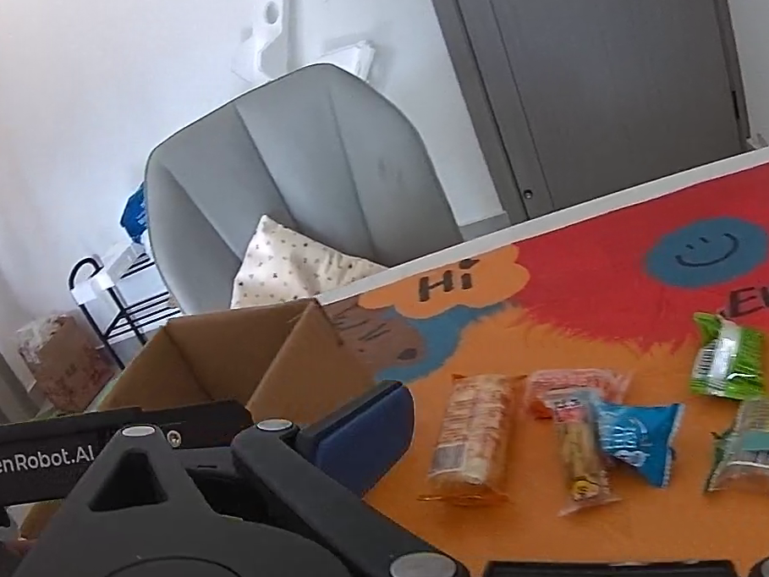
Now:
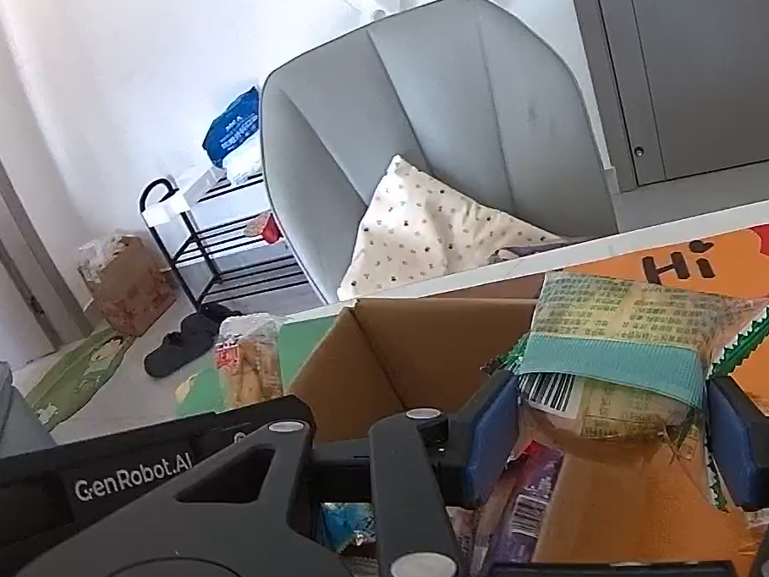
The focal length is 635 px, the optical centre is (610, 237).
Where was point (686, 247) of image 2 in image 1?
[457, 265]
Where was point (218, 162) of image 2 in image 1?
[137, 238]
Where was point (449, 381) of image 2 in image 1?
[237, 380]
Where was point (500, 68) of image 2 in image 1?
[350, 128]
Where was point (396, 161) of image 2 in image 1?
[263, 220]
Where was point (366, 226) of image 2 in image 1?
[240, 280]
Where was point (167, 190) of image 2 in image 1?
[94, 268]
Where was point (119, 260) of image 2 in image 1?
[56, 339]
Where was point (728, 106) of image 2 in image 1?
[610, 141]
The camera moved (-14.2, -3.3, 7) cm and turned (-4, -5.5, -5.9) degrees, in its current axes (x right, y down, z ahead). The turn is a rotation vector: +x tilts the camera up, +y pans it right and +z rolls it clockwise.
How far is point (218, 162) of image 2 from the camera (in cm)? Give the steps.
Same point in image 1: (137, 238)
Lens distortion: too large to triangulate
Depth by eye ≈ 175.7 cm
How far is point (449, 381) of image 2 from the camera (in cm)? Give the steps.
Same point in image 1: (237, 380)
Lens distortion: too large to triangulate
Depth by eye ≈ 34.0 cm
